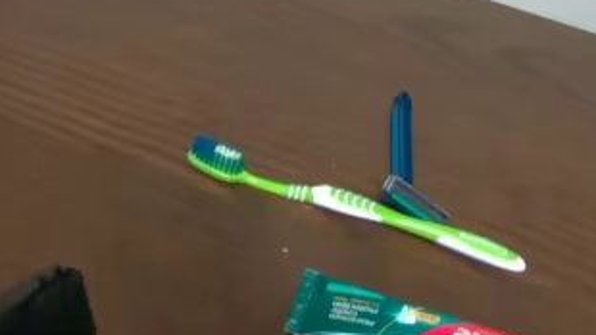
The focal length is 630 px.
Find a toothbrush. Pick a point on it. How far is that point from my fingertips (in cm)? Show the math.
Where the fingertips would meet: pixel (365, 296), depth ~ 9.5 cm
Toothbrush: pixel (216, 158), depth ~ 32.8 cm
Ahead = object depth - fingertip depth = 32.8 - 9.5 = 23.3 cm
Right of the fingertips ~ -8.1 cm
Down from the fingertips ~ 1.0 cm
Straight-line distance = sqrt(ahead**2 + right**2 + down**2) = sqrt(23.3**2 + (-8.1)**2 + 1.0**2) = 24.7 cm
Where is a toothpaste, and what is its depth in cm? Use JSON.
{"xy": [343, 314], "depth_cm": 26.8}
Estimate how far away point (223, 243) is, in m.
0.296
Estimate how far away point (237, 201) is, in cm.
32.0
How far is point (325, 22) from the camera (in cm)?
49.7
